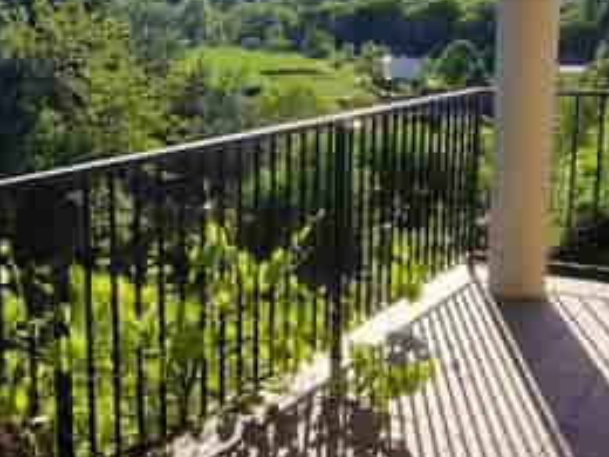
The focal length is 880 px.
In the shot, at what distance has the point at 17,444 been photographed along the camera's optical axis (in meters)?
1.97

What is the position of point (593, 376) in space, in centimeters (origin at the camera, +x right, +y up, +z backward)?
(92, -48, -311)

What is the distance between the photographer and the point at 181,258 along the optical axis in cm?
259

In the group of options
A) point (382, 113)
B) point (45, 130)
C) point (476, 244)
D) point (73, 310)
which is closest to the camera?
point (73, 310)

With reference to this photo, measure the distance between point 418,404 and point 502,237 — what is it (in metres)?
1.29

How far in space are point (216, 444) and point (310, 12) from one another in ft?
65.9

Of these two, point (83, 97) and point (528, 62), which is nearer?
point (528, 62)

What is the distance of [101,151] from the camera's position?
1013 centimetres

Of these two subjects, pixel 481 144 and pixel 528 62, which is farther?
pixel 481 144

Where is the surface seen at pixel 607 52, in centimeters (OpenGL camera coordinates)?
(691, 413, -2188)

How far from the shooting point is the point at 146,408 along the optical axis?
2.52m

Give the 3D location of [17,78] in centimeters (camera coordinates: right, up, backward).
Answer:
(-350, 183, -1024)

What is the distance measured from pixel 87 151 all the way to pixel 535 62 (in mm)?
7272

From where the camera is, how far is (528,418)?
110 inches

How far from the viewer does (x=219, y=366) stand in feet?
8.60

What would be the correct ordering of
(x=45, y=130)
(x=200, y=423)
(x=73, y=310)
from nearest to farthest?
(x=73, y=310) → (x=200, y=423) → (x=45, y=130)

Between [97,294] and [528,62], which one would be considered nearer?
[97,294]

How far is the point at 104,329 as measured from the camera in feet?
7.09

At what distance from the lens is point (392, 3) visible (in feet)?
77.2

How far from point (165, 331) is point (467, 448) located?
897 millimetres

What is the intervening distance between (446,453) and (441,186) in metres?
1.80

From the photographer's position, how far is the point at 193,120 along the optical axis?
1337cm

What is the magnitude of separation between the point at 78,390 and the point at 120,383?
115 millimetres
